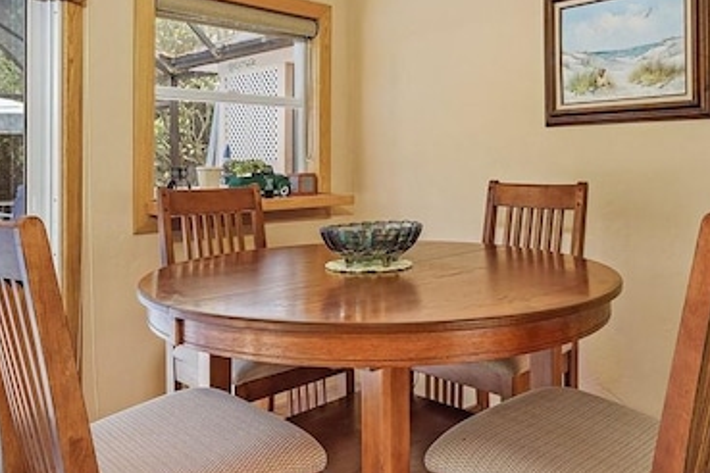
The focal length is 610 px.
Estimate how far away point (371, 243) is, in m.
1.621
